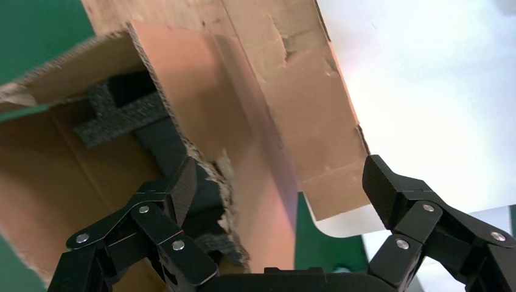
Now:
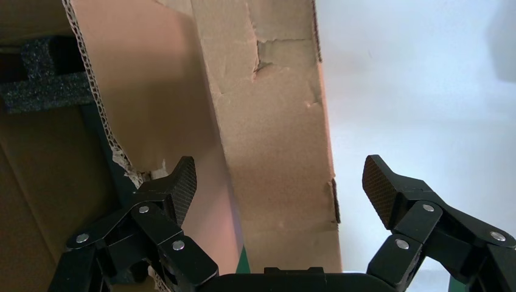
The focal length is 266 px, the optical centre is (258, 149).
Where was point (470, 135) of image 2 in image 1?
[490, 75]
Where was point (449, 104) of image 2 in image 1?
[462, 52]
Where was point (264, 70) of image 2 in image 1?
[291, 57]
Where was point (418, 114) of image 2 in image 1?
[433, 68]
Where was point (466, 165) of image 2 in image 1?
[493, 105]
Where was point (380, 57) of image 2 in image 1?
[384, 25]
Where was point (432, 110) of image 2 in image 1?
[446, 61]
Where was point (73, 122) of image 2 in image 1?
[130, 147]
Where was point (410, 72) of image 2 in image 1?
[416, 32]
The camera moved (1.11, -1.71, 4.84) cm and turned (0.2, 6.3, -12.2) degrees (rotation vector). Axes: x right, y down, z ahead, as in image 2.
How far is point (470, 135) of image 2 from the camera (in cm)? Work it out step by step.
In image 1: (490, 75)
Lens distortion: small
Without the rotation = (490, 75) rotated by (-0.2, -6.3, 12.2) degrees = (452, 126)
Disparity in x = 452 - 470 = -18 px
Pixels from centre = 452 - 258 = 194 px
Depth = (focal length * move right - pixels from centre * move ahead) / disparity = (266 * 1.11 - 194 * 4.84) / (-18) = (295.26 - 938.96) / (-18) = -643.7 / (-18) = 35.8 cm
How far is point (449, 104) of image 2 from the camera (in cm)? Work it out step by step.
In image 1: (462, 52)
Lens distortion: small
Without the rotation = (462, 52) rotated by (-0.2, -6.3, 12.2) degrees = (433, 99)
Disparity in x = 433 - 449 = -16 px
Pixels from centre = 433 - 258 = 175 px
Depth = (focal length * move right - pixels from centre * move ahead) / disparity = (266 * 1.11 - 175 * 4.84) / (-16) = (295.26 - 847) / (-16) = -551.74 / (-16) = 34.5 cm
